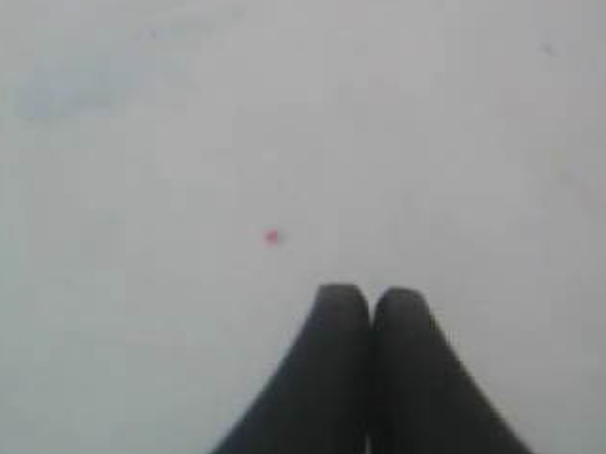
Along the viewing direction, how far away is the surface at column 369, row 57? 415 millimetres
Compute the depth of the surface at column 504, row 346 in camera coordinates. 319 millimetres
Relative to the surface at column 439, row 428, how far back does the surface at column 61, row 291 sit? 301 millimetres
